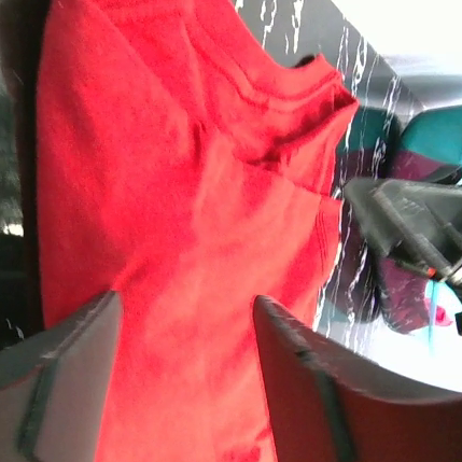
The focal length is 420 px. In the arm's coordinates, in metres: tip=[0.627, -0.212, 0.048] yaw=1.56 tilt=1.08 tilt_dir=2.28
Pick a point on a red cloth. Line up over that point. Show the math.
Red cloth: at (185, 149)
Where the gripper would land: (143, 290)
Offset right in the image ≈ 0.021 m
Offset up in the image ≈ 0.052 m
Image right, in the arm's axes = (cos(yaw), sin(yaw)) = (cos(1.56), sin(1.56)) = (0.011, 1.000)
Image up, in the arm's axes = (-sin(yaw), cos(yaw)) = (-1.000, 0.011)
Move = offset right × image right + offset up × image up = 0.021 × (0.011, 1.000) + 0.052 × (-1.000, 0.011) = (-0.052, 0.022) m
New position = tip + move = (0.627, -0.212) + (-0.052, 0.022) = (0.575, -0.190) m
Distance to move = √((-0.052)² + 0.022²) = 0.056 m
Lined up to begin with (within 0.02 m)? 0.056 ≥ 0.02, so no
